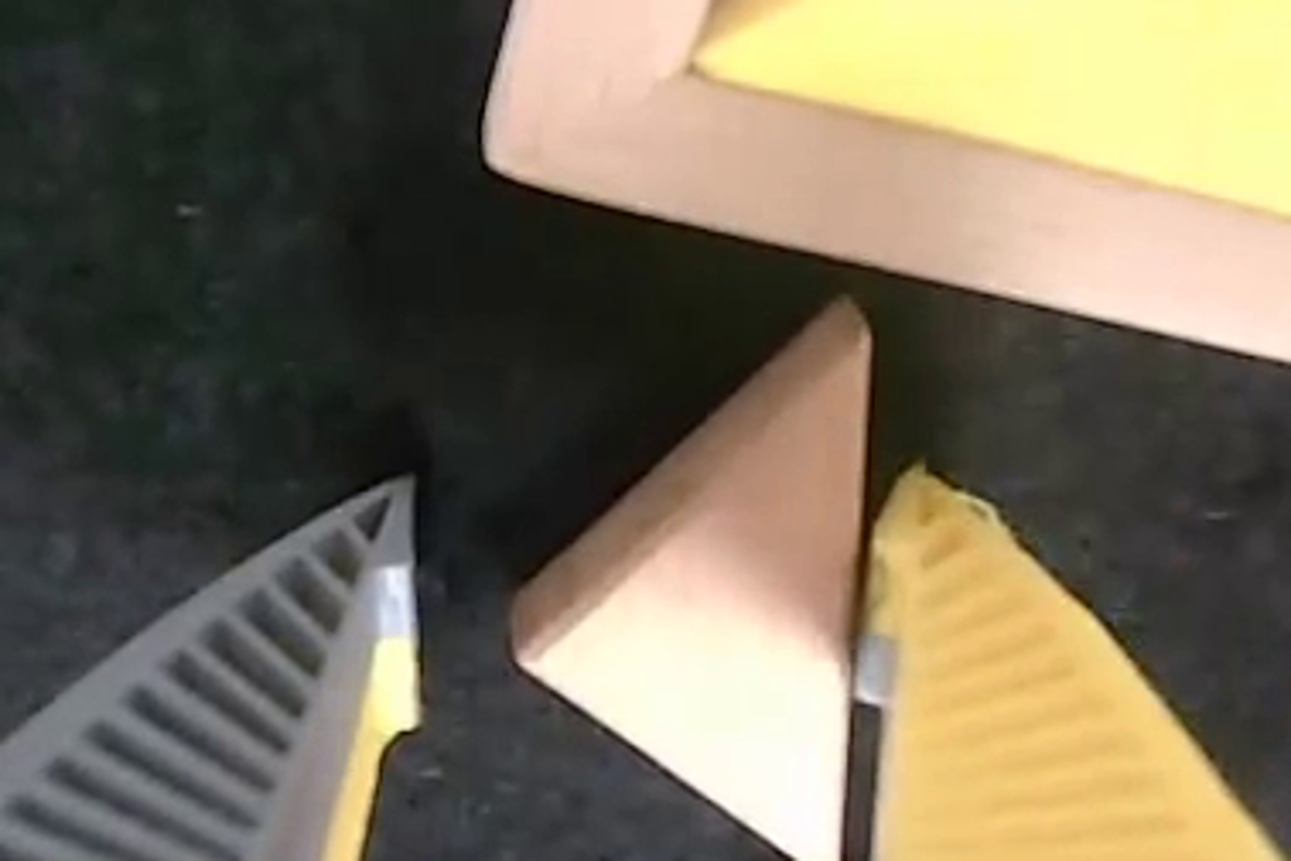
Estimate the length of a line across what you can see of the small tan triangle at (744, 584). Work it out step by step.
Actual size ≈ 2.2 cm
Opposite edges: (543, 573), (853, 591)
Apparent size = √((853 − 543)² + (591 − 573)²) = 311 px
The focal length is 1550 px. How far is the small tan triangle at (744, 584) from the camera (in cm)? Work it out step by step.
Depth = focal length × actual size ÷ apparent size = 1550 × 2.2 ÷ 311 = 11.0 cm
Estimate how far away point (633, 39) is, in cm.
9.2
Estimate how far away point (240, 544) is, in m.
0.114
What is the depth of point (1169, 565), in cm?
11.4
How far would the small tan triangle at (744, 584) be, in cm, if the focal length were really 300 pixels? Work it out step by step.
Depth = focal length × actual size ÷ apparent size = 300 × 2.2 ÷ 311 = 2.1 cm
